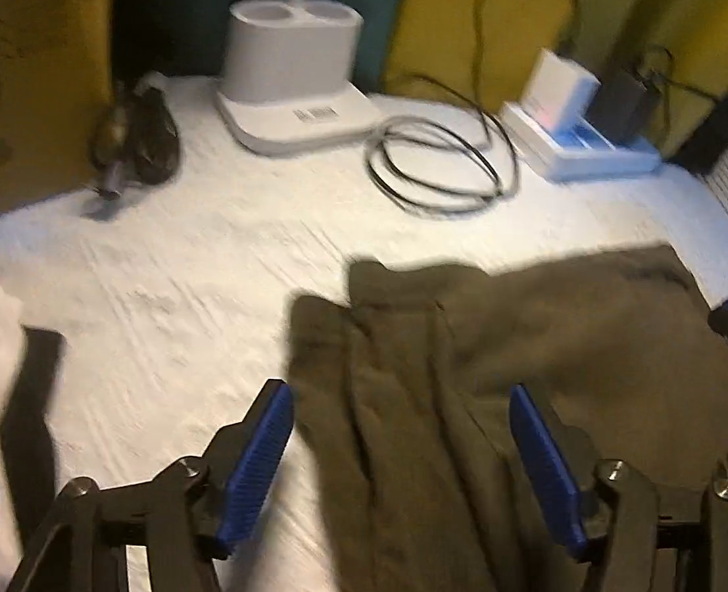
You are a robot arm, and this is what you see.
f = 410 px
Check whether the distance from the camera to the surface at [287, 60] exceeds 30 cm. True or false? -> False
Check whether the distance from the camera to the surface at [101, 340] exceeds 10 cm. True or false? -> True
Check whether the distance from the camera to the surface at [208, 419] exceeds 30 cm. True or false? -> False
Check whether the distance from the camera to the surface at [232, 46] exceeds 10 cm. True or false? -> True
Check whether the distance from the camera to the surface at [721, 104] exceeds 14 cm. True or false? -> True
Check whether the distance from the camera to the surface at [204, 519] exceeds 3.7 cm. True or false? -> True
